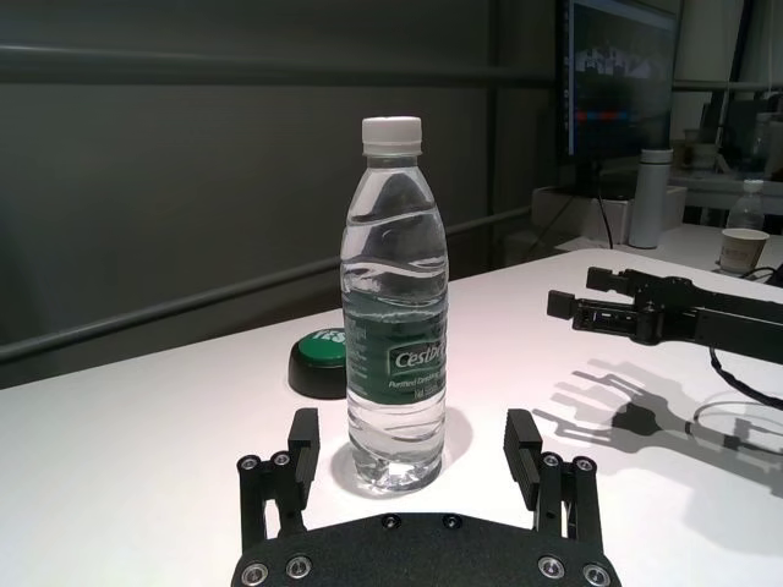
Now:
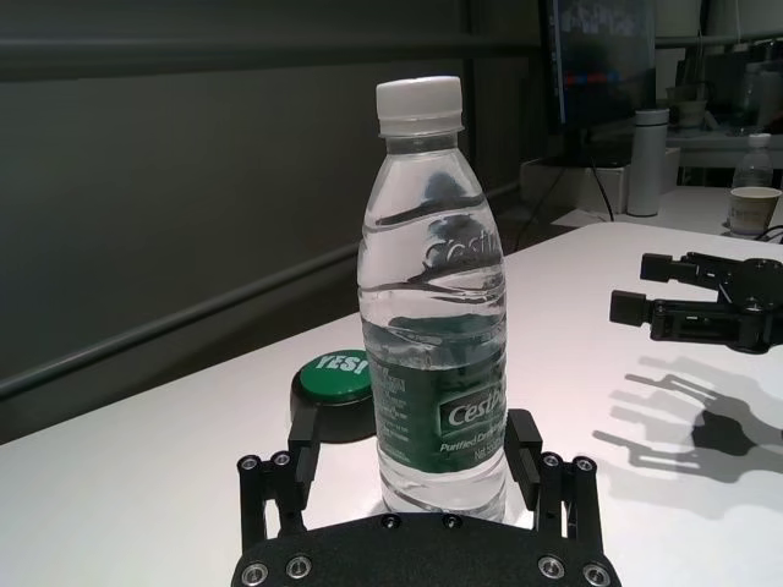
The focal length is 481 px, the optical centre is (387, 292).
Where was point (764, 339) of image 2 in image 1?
[656, 333]
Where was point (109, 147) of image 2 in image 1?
[158, 143]
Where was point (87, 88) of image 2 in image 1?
[145, 90]
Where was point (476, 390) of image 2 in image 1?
[417, 342]
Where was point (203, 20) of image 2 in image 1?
[252, 38]
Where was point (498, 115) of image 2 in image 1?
[517, 142]
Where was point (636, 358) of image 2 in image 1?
[586, 360]
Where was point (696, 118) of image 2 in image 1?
[709, 160]
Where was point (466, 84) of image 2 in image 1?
[488, 112]
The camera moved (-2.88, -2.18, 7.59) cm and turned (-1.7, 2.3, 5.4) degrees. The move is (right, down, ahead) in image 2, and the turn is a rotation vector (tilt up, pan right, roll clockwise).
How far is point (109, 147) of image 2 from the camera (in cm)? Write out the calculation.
Same point in image 1: (158, 143)
Lens distortion: small
Corrected for the turn = (158, 143) rotated by (1.7, -2.3, -5.4) degrees = (117, 148)
Parallax in x = 117 - 109 = 8 px, too small to triangulate
Estimated depth ≈ 77.9 cm
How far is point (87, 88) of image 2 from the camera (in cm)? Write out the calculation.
Same point in image 1: (145, 90)
Lens distortion: small
Corrected for the turn = (145, 90) rotated by (1.7, -2.3, -5.4) degrees = (98, 94)
Parallax in x = 98 - 87 = 11 px
Pixels from centre = 98 - 387 = -289 px
Depth = (focal length × move right - pixels from centre × move ahead) / parallax = (481 × (-2.88) - (-289) × 7.59) / 11 = (-1385.28 - (-2193.51)) / 11 = 808.23 / 11 = 73.5 cm
